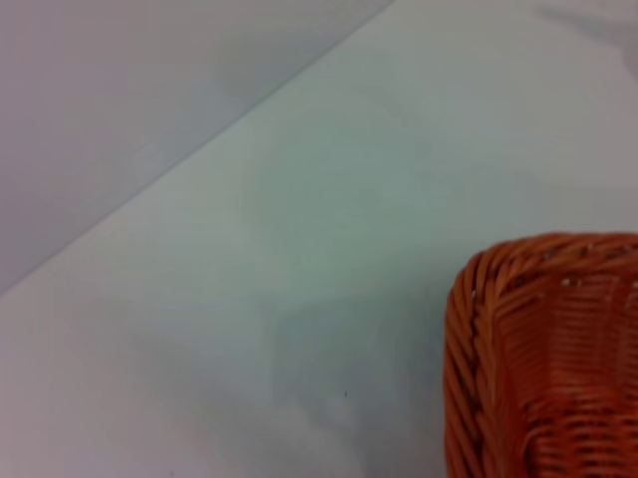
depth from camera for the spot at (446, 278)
309 mm

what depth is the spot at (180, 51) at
321 mm

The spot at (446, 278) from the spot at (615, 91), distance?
182 mm

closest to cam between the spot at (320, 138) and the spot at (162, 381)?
The spot at (162, 381)

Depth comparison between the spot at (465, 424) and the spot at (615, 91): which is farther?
The spot at (615, 91)

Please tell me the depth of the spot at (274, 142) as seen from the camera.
378 mm

